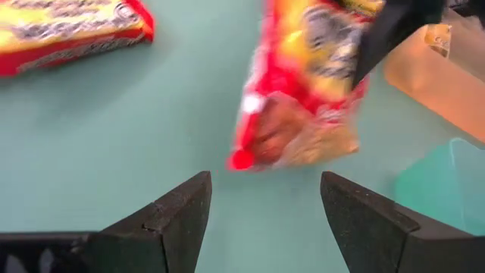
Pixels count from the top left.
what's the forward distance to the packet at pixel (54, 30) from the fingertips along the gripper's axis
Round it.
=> 9 cm
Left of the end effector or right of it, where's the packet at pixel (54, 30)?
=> left
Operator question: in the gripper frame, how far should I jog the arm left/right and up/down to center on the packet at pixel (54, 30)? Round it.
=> left: 14 cm, up: 7 cm
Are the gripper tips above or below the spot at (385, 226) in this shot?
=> above
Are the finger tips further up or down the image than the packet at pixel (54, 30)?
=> down
